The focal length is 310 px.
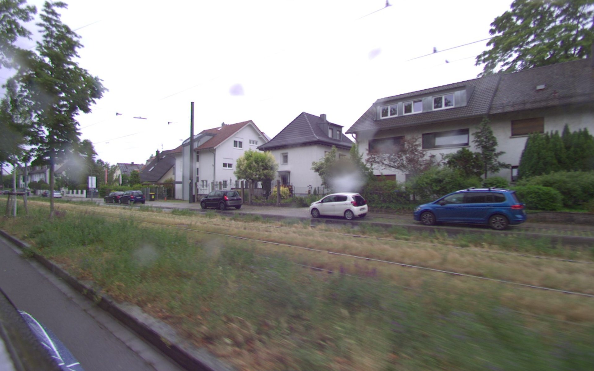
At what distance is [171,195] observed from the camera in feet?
148

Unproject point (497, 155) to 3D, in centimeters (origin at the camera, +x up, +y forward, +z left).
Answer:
(178, 1927, -1282)

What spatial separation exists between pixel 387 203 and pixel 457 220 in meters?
6.55

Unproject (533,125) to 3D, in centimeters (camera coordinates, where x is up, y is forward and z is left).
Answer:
(356, 1906, -1491)

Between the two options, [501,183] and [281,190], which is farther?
[281,190]

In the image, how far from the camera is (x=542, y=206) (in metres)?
14.8

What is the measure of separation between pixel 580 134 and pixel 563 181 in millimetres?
3406

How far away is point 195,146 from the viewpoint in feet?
141

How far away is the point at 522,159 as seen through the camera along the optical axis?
17671 millimetres

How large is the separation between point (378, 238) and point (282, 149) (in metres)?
27.7

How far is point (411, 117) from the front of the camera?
2387 centimetres

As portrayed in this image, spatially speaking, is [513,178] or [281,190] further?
[281,190]

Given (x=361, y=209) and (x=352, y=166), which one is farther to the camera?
(x=352, y=166)

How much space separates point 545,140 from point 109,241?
2055cm

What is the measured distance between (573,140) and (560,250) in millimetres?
12434

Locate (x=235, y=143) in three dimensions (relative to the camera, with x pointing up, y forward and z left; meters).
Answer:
(5.62, 43.84, 8.12)

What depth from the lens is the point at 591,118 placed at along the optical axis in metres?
17.2

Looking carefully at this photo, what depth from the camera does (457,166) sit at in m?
19.5

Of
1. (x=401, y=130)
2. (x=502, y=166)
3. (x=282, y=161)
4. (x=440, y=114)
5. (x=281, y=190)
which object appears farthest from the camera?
(x=282, y=161)

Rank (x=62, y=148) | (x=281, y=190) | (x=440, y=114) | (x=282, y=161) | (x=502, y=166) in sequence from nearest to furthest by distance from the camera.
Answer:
1. (x=62, y=148)
2. (x=502, y=166)
3. (x=440, y=114)
4. (x=281, y=190)
5. (x=282, y=161)

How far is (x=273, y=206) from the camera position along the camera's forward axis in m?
26.7

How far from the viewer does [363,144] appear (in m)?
26.6

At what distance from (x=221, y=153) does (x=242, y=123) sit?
20.3 feet
